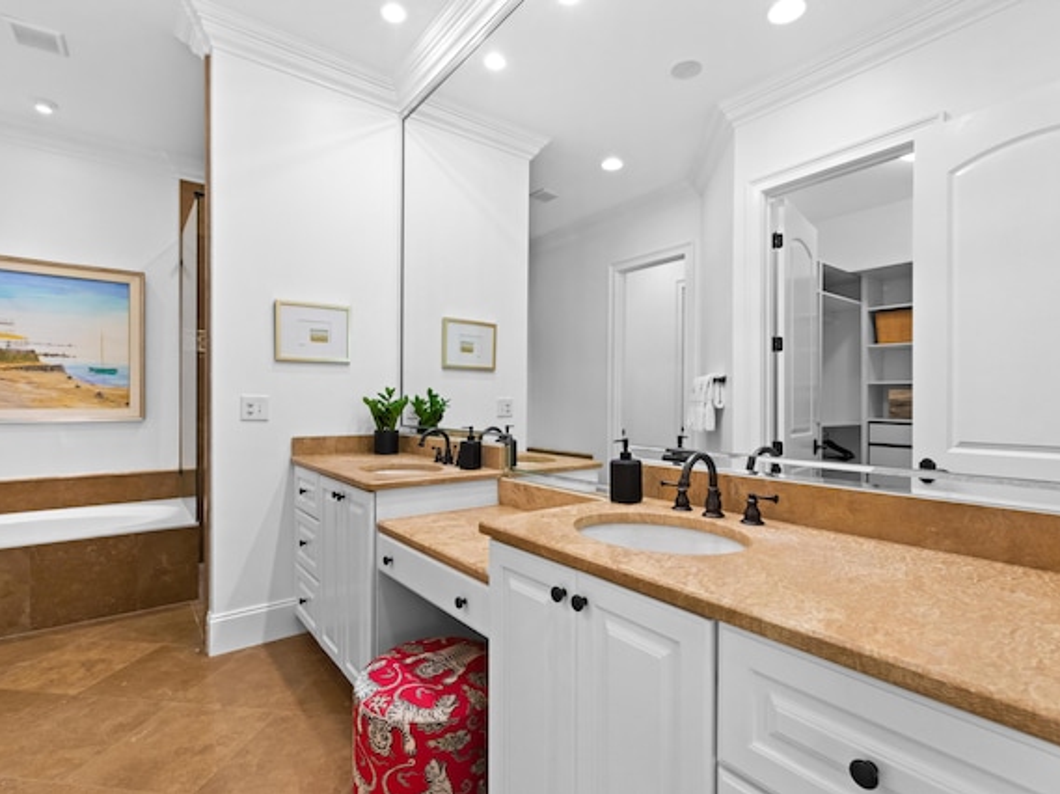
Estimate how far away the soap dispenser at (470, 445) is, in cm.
217.6
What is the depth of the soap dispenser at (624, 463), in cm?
147.1
